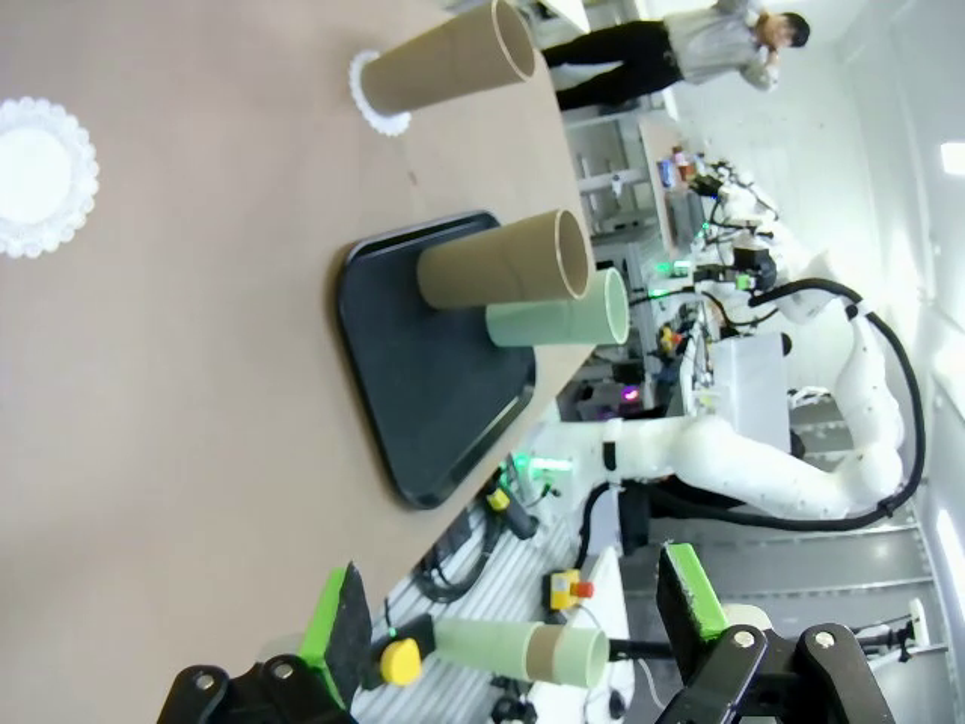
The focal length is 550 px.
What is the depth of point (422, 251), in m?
0.562
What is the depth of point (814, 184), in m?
4.106
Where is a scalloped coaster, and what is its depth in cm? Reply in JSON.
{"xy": [391, 124], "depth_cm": 53.0}
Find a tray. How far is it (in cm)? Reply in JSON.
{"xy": [439, 409], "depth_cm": 57.2}
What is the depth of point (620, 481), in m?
1.021
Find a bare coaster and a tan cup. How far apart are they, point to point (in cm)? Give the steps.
Bare coaster: at (38, 172), depth ≈ 22.8 cm
Tan cup: at (505, 264), depth ≈ 49.2 cm
Offset across the image ≈ 27.8 cm
Depth offset = 49.2 - 22.8 = 26.4 cm
Straight-line distance = √(offset across the image² + depth offset²) = √(27.8² + 26.4²) = 38.3 cm
